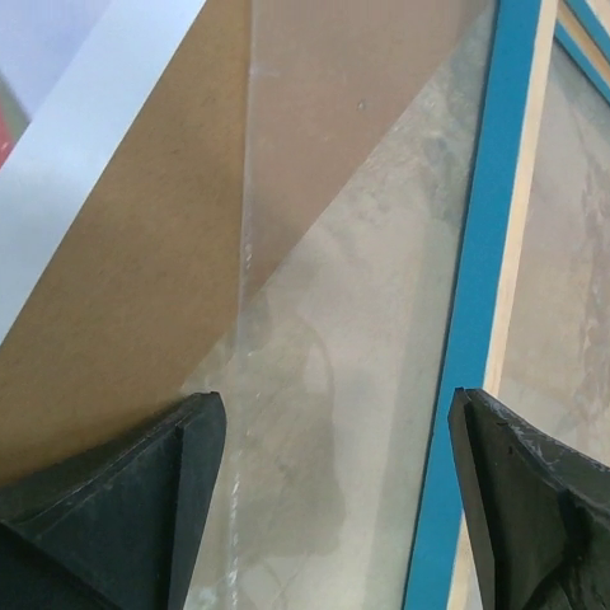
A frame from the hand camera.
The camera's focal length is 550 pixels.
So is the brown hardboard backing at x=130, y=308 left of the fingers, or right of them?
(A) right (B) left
B

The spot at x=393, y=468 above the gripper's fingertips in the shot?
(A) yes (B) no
B

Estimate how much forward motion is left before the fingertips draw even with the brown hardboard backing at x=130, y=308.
0.8 centimeters

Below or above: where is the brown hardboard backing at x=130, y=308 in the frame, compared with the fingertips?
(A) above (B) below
A

